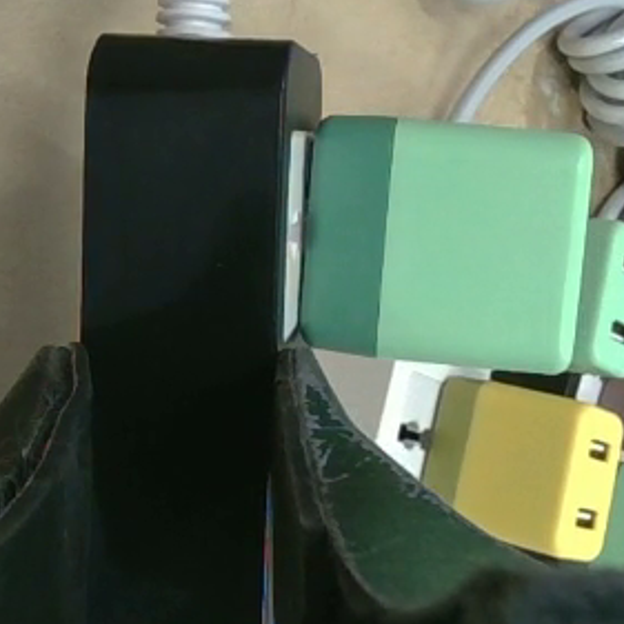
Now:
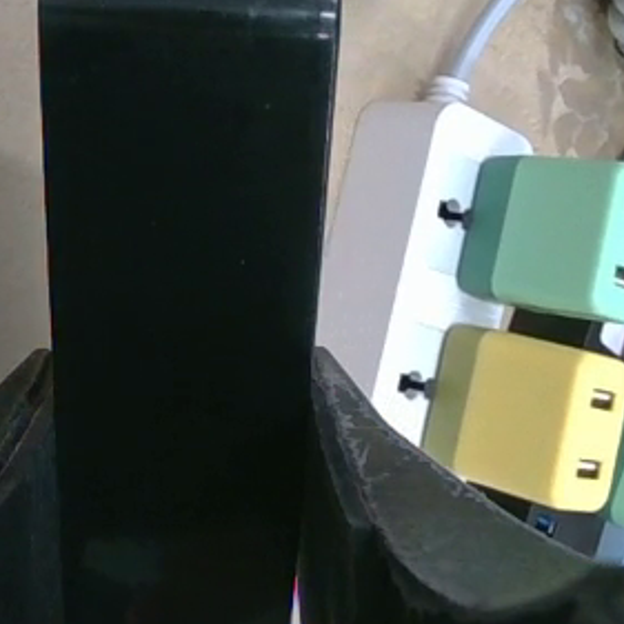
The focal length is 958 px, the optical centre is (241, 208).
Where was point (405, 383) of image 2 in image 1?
[403, 433]
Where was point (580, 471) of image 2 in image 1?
[578, 521]
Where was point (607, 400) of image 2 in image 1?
[602, 451]
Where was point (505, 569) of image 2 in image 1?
on the gripper
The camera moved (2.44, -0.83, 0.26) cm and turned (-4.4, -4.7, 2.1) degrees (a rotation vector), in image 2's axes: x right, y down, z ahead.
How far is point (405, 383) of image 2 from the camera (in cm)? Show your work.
Same point in image 1: (403, 433)
Lens distortion: small
Without the rotation = (403, 433) rotated by (4.4, 4.7, -2.1) degrees = (489, 352)
Disparity in x = 489 - 405 = 84 px
Pixels from centre = 489 - 241 = 248 px
Depth = (focal length × move right - pixels from centre × move ahead) / disparity = (958 × 2.44 - 248 × 0.26) / 84 = (2337.52 - 64.48) / 84 = 2273.04 / 84 = 27.1 cm
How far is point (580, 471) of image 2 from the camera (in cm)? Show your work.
Same point in image 1: (578, 521)
Lens distortion: small
Without the rotation = (578, 521) rotated by (4.4, 4.7, -2.1) degrees = (671, 436)
Disparity in x = 671 - 580 = 91 px
Pixels from centre = 671 - 241 = 430 px
Depth = (focal length × move right - pixels from centre × move ahead) / disparity = (958 × 2.44 - 430 × 0.26) / 91 = (2337.52 - 111.8) / 91 = 2225.72 / 91 = 24.5 cm
